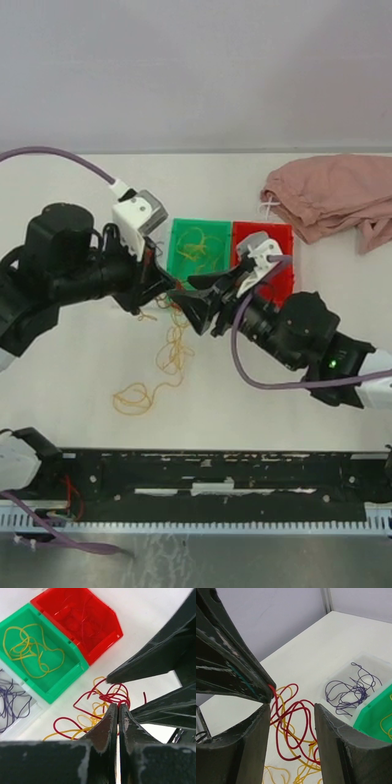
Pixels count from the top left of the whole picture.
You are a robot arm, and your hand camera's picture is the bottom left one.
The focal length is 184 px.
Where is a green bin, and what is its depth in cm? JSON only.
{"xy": [70, 680], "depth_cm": 40.1}
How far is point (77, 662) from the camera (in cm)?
42.2
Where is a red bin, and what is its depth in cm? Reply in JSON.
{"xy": [108, 644], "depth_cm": 43.8}
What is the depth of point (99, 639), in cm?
46.5
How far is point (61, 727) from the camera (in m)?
0.408
